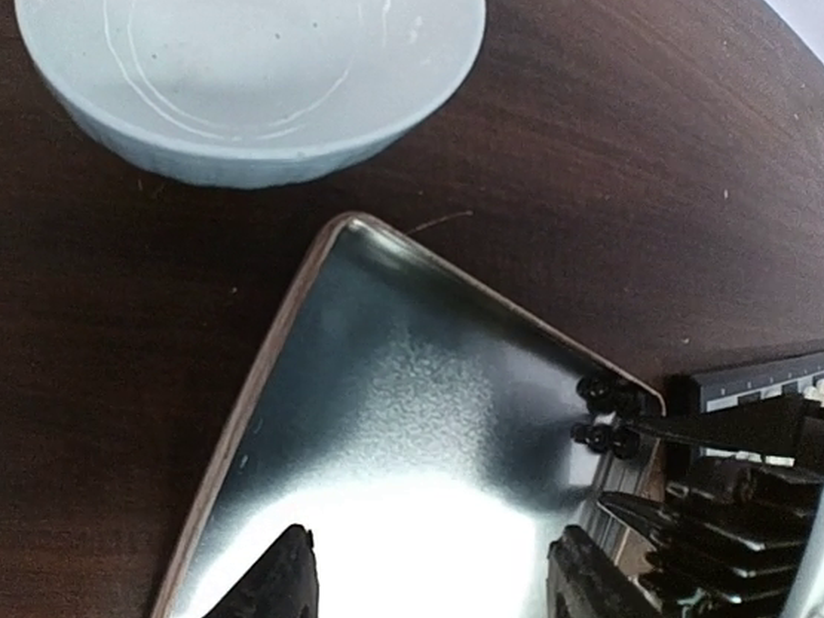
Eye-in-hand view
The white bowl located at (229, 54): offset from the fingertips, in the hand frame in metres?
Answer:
Should be 0.07 meters left, 0.10 meters up and 0.10 meters forward.
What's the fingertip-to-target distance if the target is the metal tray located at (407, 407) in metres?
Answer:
That's about 0.07 meters.
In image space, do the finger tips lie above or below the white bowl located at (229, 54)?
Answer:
The finger tips appear below the white bowl located at (229, 54) in the camera image.
